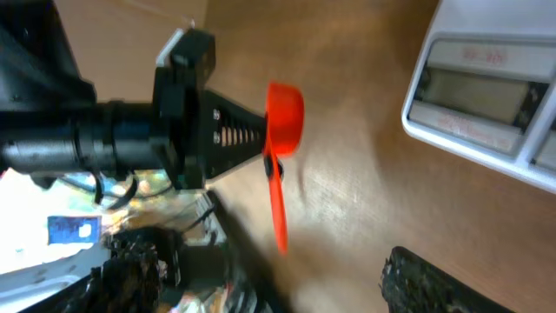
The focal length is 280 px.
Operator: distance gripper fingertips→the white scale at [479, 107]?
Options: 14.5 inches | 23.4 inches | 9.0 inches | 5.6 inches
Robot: 5.6 inches
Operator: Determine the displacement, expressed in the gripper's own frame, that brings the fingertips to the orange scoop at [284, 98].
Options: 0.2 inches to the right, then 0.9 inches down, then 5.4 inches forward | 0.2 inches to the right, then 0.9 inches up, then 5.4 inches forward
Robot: 0.2 inches to the right, then 0.9 inches up, then 5.4 inches forward
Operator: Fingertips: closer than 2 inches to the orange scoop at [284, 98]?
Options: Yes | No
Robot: No
